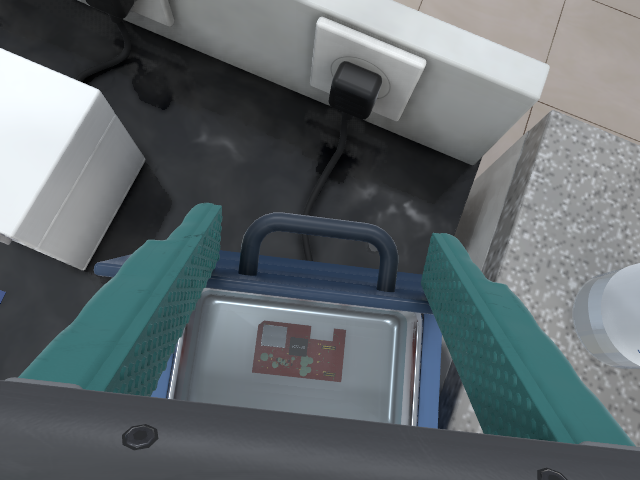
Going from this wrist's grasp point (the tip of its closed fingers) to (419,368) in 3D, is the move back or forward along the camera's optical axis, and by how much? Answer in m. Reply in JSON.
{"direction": "forward", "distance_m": 0.101}

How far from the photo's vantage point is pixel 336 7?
353mm

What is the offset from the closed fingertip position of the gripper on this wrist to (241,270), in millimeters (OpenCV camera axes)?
(-35, 11, 2)

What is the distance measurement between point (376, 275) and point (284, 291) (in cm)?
9.0

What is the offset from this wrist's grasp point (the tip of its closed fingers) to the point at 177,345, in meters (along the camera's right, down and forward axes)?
(-0.088, 0.061, 0.092)

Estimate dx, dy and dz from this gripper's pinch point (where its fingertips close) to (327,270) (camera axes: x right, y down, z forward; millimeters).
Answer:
(2, 14, 60)

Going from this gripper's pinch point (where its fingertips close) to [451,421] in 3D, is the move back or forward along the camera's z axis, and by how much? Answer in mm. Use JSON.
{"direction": "forward", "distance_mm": 129}

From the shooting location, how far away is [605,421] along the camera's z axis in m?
0.103

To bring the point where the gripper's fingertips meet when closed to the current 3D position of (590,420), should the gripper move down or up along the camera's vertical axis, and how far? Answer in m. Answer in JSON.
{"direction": "down", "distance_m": 0.035}

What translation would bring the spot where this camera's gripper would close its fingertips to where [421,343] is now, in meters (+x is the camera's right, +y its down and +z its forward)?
(0.062, 0.063, 0.105)

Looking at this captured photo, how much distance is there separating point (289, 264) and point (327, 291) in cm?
8.0

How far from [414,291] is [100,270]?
0.132m

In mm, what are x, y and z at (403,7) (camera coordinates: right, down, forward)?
(60, -167, 358)

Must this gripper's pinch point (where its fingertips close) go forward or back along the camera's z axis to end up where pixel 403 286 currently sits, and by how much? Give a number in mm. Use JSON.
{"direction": "forward", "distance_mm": 31}

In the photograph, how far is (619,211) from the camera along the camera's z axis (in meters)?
0.382

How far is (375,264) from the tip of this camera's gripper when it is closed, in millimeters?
237

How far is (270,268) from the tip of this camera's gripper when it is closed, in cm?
4.7

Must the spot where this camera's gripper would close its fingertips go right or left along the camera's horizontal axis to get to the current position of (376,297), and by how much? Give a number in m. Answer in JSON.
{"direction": "right", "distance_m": 0.021}

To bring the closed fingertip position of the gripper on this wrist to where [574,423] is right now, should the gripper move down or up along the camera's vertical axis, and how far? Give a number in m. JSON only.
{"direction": "down", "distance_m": 0.034}

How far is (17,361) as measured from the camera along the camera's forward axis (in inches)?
15.68
